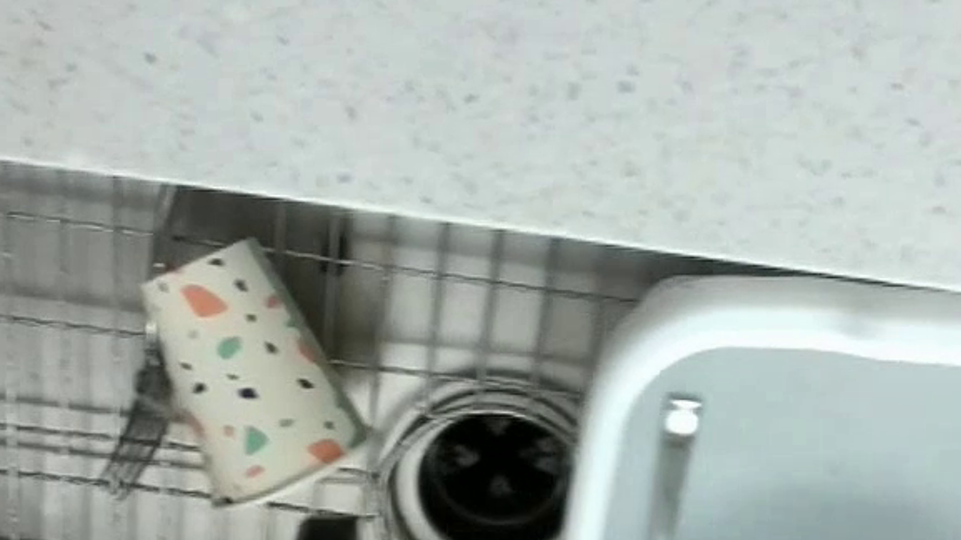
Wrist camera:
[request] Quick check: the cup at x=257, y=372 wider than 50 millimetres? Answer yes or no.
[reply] Yes.
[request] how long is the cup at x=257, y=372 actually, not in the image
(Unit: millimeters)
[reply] 112 millimetres.
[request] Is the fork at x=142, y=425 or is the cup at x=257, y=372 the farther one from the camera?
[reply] The fork.
